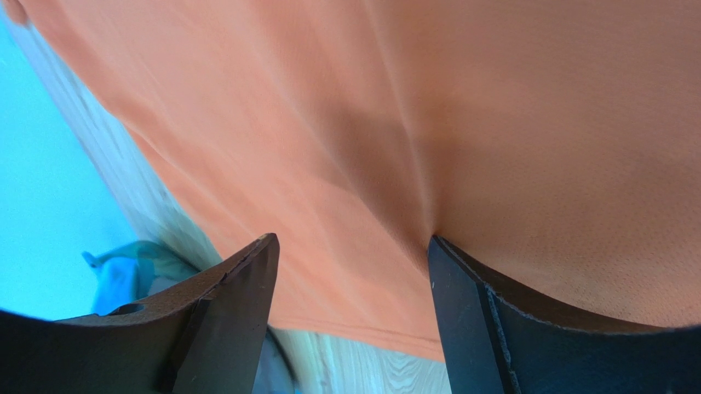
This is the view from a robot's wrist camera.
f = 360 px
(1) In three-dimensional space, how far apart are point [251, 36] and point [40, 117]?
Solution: 48.4 centimetres.
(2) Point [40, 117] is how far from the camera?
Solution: 46.1 centimetres.
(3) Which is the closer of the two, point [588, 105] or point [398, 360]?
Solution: Point [588, 105].
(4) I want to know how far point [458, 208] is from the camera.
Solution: 13.3 centimetres.
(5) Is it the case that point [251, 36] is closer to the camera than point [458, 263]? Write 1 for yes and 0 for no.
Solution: 0
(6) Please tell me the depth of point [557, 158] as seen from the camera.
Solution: 10.2 centimetres.
